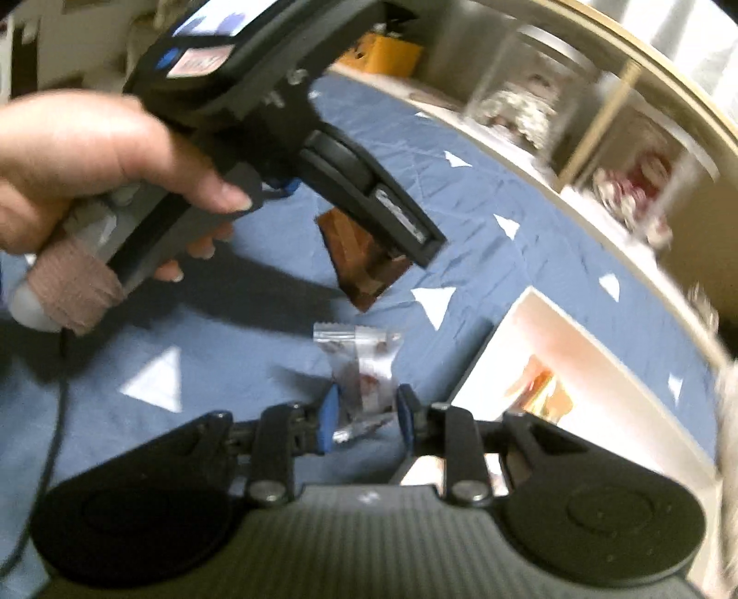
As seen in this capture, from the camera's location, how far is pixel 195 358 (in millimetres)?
183

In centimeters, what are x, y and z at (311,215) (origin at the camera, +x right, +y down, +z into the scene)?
(-4.7, -7.9, 27.0)

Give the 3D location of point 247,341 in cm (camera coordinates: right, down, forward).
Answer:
(-7.5, 1.8, 20.1)

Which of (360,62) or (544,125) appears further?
(360,62)

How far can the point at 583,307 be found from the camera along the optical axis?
31.3 cm

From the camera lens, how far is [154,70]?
3.14 inches

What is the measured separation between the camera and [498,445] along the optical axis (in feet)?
0.29

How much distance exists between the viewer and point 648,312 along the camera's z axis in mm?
348

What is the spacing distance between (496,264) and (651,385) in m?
0.23

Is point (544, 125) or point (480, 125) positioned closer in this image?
point (544, 125)

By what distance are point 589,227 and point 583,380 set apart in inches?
11.58

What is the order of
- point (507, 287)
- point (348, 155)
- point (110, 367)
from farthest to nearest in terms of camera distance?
point (507, 287), point (110, 367), point (348, 155)

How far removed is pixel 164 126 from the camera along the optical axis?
0.287 feet

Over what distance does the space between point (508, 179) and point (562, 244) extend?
115 millimetres

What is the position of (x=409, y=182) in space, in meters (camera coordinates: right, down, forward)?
(0.041, -0.132, 0.330)

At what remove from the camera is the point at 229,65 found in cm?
7.1

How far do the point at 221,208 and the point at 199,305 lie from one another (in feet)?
0.34

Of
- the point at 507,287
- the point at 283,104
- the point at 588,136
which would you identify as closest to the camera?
the point at 283,104

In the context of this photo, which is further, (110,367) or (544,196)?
(544,196)

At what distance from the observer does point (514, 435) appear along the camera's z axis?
0.08 m

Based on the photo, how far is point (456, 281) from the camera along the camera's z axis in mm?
277

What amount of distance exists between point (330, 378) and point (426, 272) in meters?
0.12
